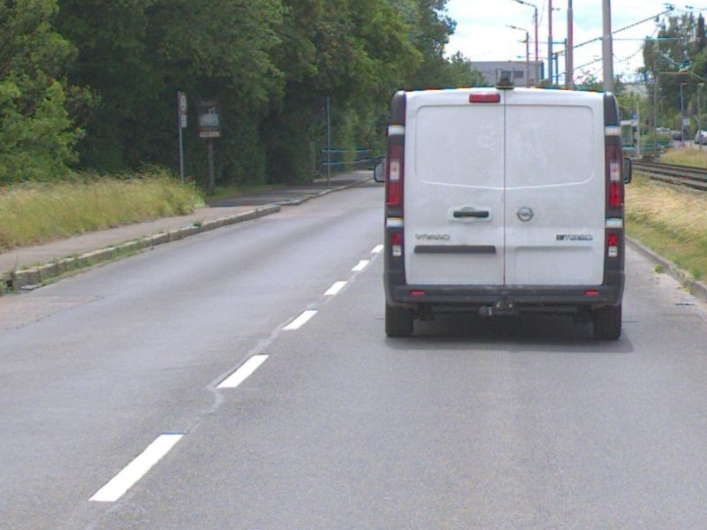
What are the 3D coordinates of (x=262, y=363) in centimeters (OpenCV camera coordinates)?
(-63, 67, 2098)

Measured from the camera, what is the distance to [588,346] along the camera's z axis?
75.4ft

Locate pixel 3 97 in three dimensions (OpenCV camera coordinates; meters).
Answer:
(-8.19, -3.90, 71.34)

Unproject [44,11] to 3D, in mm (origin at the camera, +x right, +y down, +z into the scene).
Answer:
(-8123, -6616, 80159)

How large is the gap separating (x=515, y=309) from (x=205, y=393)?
4.13 m

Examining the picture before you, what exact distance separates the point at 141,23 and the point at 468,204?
192ft

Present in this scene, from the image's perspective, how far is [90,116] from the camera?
7277 centimetres

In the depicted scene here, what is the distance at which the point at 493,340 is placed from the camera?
23267 millimetres

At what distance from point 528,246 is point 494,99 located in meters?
1.10

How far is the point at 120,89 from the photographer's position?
76.4 metres

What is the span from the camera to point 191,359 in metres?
21.5

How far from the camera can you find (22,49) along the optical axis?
248ft

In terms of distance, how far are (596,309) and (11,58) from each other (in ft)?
191

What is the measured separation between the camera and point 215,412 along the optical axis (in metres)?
17.1

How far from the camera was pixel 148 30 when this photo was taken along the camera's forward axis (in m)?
80.2

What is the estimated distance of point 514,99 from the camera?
72.8 feet
